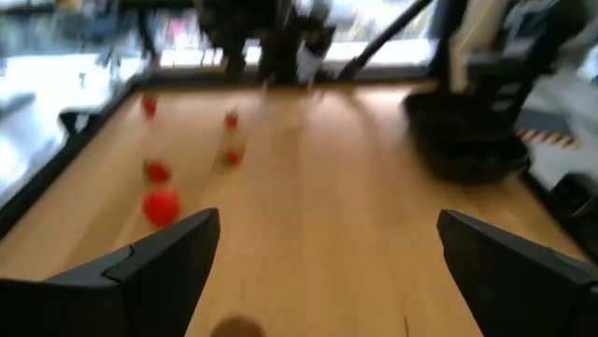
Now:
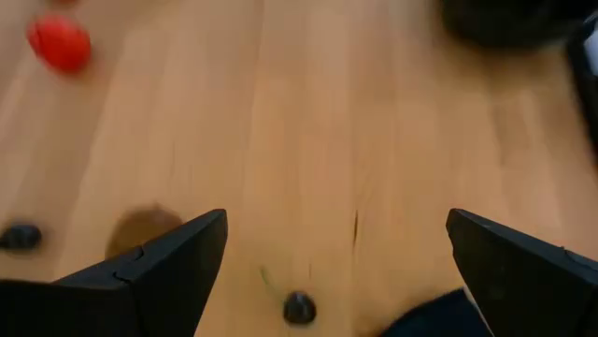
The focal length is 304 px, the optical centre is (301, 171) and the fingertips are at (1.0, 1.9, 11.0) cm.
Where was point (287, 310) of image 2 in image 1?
out of view
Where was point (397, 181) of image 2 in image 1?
[428, 285]
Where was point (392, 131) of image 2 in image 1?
[411, 245]
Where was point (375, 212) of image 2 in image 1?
[418, 313]
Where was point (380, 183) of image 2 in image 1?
[415, 289]
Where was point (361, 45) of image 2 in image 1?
[371, 189]
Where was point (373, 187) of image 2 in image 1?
[410, 293]
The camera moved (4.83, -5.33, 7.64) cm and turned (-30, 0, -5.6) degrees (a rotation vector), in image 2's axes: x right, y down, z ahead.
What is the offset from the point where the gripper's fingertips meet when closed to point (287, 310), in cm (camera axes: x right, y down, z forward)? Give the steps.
Same point in image 1: out of view, so can't triangulate
Estimated depth ≈ 22.6 cm
Right of the camera = (x - centre x) * depth / focal length = (287 - 301) * 22.6 / 304 = -1.0 cm
Down from the camera = (y - centre y) * depth / focal length = (310 - 171) * 22.6 / 304 = 10.3 cm
From the fingertips = (right, down, depth) - fingertips = (-1.0, 10.3, 22.6) - (1.0, 1.9, 11.0) = (-2.0, 8.4, 11.6) cm
Would the fingertips close on that exact spot? no
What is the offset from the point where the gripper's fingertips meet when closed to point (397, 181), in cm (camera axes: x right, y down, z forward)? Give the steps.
Same point in image 1: (428, 285)
Lens distortion: small
Without the rotation = (428, 285) rotated by (30, 0, 5.6) degrees = (417, 132)
Shift in y = 132 - 181 = -49 px
Pixels from centre = 132 - 171 = -39 px
Depth = (focal length * move down - pixels from centre * move ahead) / shift = (304 * (-5.33) - (-39) * 7.64) / (-49) = (-1620.32 - (-297.96)) / (-49) = -1322.36 / (-49) = 27.0 cm
Right of the camera = (x - centre x) * depth / focal length = (397 - 301) * 27.0 / 304 = 8.5 cm
Down from the camera = (y - centre y) * depth / focal length = (181 - 171) * 27.0 / 304 = 0.9 cm
From the fingertips = (right, down, depth) - fingertips = (8.5, 0.9, 27.0) - (1.0, 1.9, 11.0) = (7.5, -1.0, 16.0) cm
Would the fingertips close on that exact spot? no
